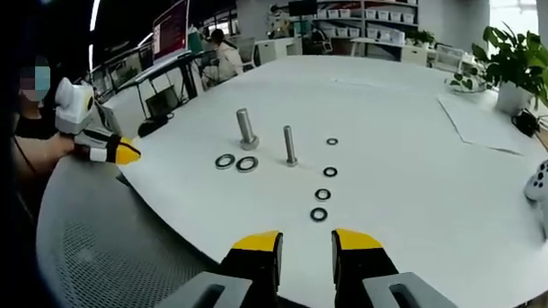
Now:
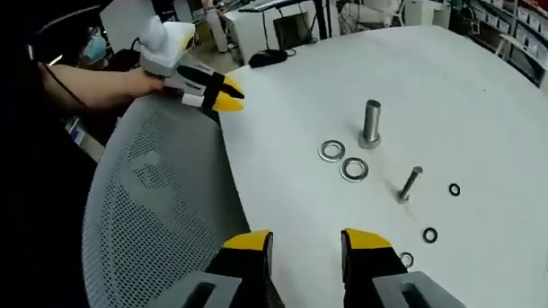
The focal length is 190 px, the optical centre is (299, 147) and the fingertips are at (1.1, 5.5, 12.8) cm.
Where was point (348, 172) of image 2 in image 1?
[243, 167]
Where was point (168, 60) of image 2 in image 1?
[75, 116]
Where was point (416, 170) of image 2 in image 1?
[286, 128]
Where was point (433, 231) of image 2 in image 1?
[331, 168]
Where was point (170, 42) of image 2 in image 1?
[75, 98]
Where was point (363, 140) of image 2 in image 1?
[245, 144]
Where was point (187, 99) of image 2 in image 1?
[94, 153]
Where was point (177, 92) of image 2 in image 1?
[85, 150]
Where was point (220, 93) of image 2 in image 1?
[119, 146]
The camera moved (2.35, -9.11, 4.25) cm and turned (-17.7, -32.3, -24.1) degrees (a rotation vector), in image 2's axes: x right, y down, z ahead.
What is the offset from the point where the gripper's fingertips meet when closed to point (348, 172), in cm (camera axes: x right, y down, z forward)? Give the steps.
Same point in image 1: (243, 167)
Lens distortion: small
With the camera's turn undone = (243, 167) rotated by (17.7, 32.3, 24.1) degrees = (360, 106)
Shift in y = 106 - 172 = -66 px
Pixels from centre = 106 - 147 = -41 px
Depth = (focal length * move down - pixels from centre * move ahead) / shift = (190 * (-9.11) - (-41) * 4.25) / (-66) = (-1730.9 - (-174.25)) / (-66) = -1556.65 / (-66) = 23.6 cm
Right of the camera ≈ 6.3 cm
Down from the camera ≈ 3.2 cm
Offset = (right, down, depth) - fingertips = (6.3, 3.2, 23.6) - (1.1, 5.5, 12.8) = (5.2, -2.3, 10.8) cm
Between the fingers? no
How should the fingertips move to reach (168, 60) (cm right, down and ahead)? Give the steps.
Same point in image 1: (75, 116)
Lens distortion: too large to triangulate
Depth ≈ 18.5 cm
Right of the camera ≈ -17.1 cm
Down from the camera ≈ -11.4 cm
Offset = (right, down, depth) - fingertips = (-17.1, -11.4, 18.5) - (1.1, 5.5, 12.8) = (-18.2, -16.9, 5.7) cm
Between the fingers? no
